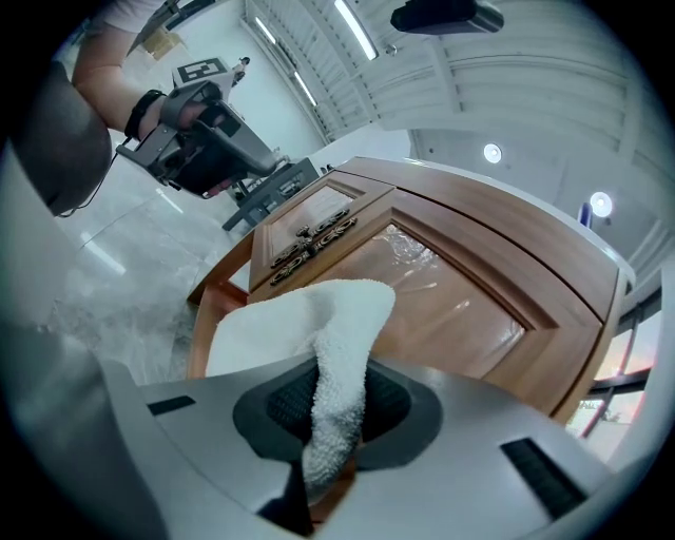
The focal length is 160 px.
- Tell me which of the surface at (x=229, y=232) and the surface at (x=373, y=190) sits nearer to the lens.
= surface at (x=373, y=190)
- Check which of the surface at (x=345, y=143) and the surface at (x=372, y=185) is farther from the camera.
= surface at (x=345, y=143)
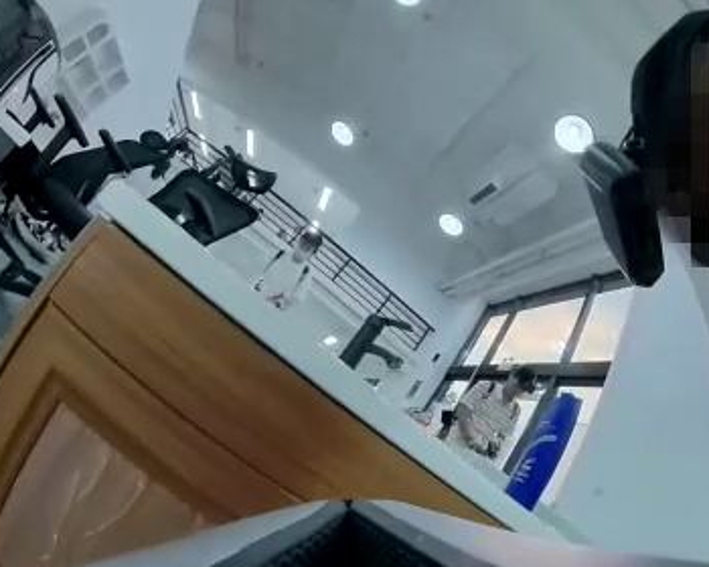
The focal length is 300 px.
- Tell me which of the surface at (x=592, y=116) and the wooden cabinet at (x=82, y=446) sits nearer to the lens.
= wooden cabinet at (x=82, y=446)
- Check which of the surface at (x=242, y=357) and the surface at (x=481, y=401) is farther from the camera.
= surface at (x=481, y=401)
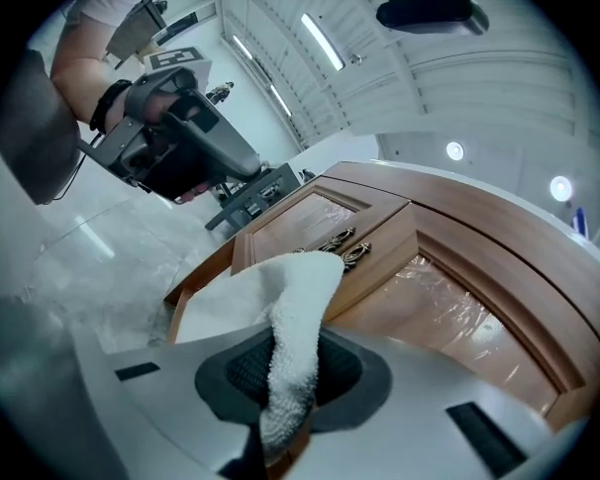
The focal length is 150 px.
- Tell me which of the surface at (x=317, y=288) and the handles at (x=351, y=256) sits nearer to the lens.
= surface at (x=317, y=288)
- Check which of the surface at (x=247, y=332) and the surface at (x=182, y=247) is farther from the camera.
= surface at (x=182, y=247)
